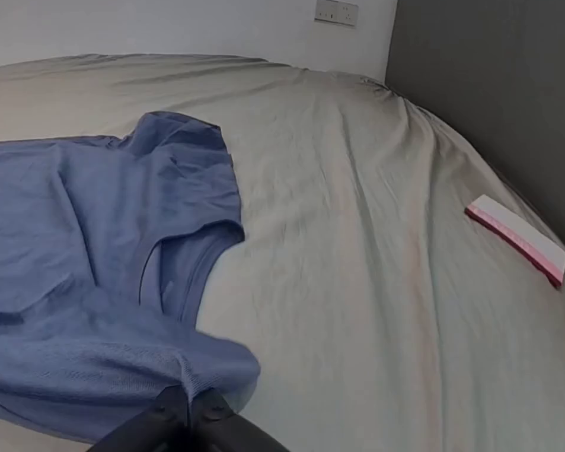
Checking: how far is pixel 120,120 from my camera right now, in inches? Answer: 23.1 in
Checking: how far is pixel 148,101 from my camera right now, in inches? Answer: 27.4 in
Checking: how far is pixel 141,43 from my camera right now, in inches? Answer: 45.8 in
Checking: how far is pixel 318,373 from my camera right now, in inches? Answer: 10.2 in
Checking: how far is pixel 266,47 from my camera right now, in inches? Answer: 49.9 in
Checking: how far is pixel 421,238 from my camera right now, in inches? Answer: 17.3 in
